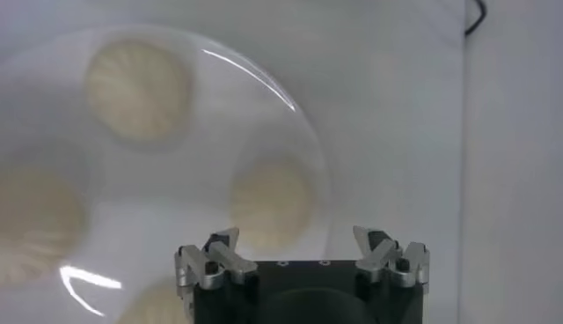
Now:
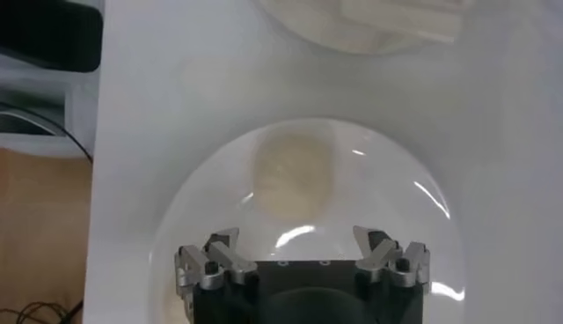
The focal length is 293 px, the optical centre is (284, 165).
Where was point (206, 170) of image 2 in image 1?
[29, 69]
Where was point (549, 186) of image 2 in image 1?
[415, 140]
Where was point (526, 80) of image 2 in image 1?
[397, 41]
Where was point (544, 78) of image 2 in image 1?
[412, 43]
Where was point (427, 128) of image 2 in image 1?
[305, 70]
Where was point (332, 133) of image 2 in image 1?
[197, 53]
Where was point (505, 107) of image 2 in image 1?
[379, 62]
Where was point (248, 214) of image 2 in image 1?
[89, 132]
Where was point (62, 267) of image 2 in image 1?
out of view
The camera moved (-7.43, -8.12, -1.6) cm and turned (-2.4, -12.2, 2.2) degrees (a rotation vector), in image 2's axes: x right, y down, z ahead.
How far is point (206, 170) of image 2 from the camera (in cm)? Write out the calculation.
Match in image 1: (29, 69)
Lens distortion: small
Corrected for the turn = (29, 69) rotated by (2.4, 12.2, -2.2) degrees = (117, 77)
Shift in y = 77 - 170 = -93 px
Pixels from centre = 77 - 165 = -88 px
Depth = (focal length * move down - pixels from centre * move ahead) / shift = (293 * (-8.12) - (-88) * (-1.6)) / (-93) = (-2379.16 - 140.8) / (-93) = -2519.96 / (-93) = 27.1 cm
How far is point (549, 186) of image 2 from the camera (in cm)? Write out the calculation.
Match in image 1: (415, 140)
Lens distortion: small
Corrected for the turn = (415, 140) rotated by (2.4, 12.2, -2.2) degrees = (499, 116)
Shift in y = 116 - 186 = -70 px
Pixels from centre = 116 - 165 = -49 px
Depth = (focal length * move down - pixels from centre * move ahead) / shift = (293 * (-8.12) - (-49) * (-1.6)) / (-70) = (-2379.16 - 78.4) / (-70) = -2457.56 / (-70) = 35.1 cm
